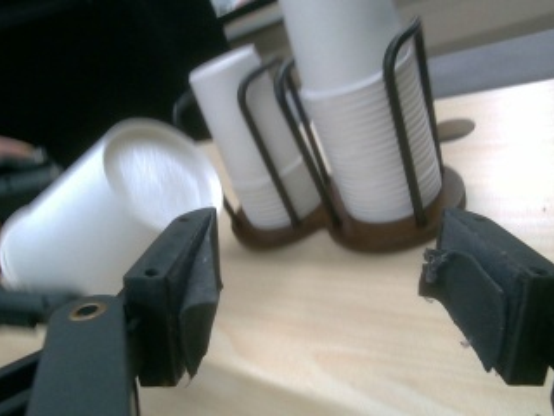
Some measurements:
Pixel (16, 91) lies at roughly 43.0 inches from the camera.
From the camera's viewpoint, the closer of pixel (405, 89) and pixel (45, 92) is pixel (405, 89).
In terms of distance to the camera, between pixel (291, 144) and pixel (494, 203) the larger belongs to pixel (291, 144).
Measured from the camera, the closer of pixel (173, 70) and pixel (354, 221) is pixel (354, 221).
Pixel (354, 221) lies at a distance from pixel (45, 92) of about 47.1 inches.
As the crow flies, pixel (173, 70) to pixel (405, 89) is 50.7 inches.
